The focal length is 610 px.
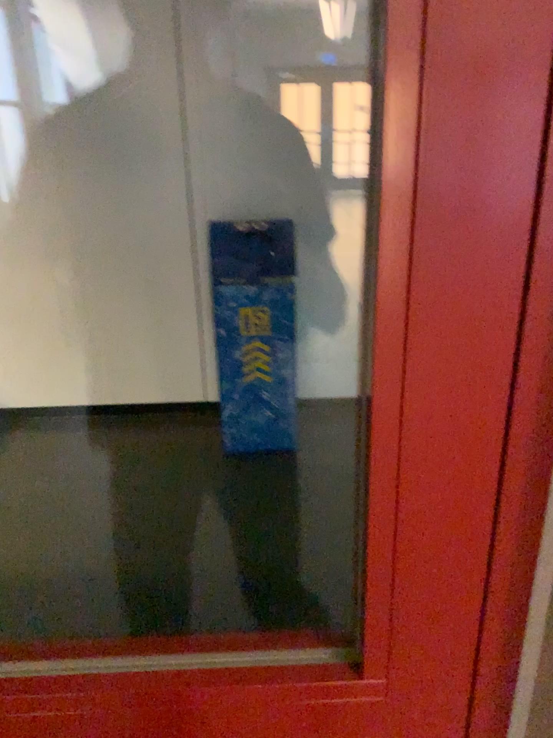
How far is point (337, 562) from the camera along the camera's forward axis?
2.26 meters

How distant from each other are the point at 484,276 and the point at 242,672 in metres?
0.37

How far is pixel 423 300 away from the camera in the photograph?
38 centimetres

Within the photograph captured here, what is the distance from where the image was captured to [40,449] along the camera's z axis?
3068 millimetres

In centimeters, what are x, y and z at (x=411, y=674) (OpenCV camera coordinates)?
(11, 26, 50)

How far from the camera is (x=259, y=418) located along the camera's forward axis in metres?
1.13

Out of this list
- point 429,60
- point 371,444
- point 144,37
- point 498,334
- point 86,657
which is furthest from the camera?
point 144,37

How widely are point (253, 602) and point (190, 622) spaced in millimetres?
224

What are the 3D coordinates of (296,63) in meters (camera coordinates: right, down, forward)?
(0.10, -1.35, 2.77)

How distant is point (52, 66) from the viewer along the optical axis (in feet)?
9.02

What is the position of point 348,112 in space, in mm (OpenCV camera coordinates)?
(340, -1151, 2836)

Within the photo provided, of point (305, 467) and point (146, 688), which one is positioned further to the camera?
point (305, 467)

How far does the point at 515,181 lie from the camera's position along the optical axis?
0.36m

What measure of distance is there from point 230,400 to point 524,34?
85 centimetres

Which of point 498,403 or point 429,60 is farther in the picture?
point 498,403

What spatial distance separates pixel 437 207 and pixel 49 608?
210 cm

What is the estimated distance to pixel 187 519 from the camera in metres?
2.51

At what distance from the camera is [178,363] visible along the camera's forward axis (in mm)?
1054

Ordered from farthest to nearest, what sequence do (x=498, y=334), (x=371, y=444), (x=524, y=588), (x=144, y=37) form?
(x=144, y=37) > (x=524, y=588) > (x=371, y=444) > (x=498, y=334)

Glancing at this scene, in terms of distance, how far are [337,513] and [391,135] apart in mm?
2323

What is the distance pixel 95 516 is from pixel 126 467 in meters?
0.37

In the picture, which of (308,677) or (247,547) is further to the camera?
(247,547)

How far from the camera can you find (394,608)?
475mm
